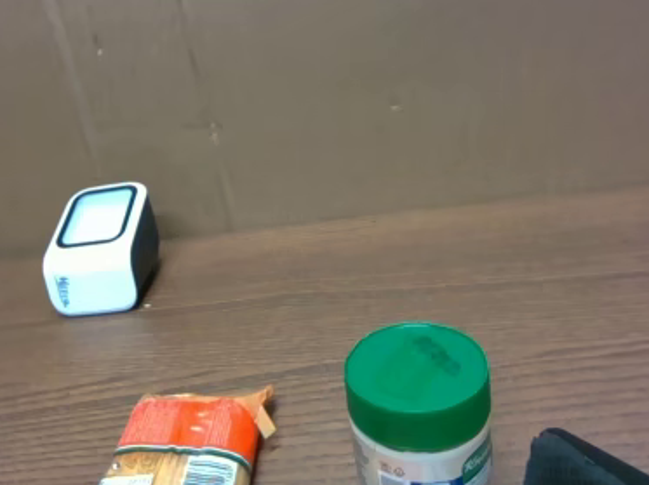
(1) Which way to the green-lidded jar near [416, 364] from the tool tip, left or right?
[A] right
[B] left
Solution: [A] right
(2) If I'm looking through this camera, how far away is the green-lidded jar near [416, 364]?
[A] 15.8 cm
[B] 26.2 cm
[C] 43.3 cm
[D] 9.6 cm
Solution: [B] 26.2 cm
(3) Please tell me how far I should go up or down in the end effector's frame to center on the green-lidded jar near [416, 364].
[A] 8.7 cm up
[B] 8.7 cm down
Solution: [B] 8.7 cm down
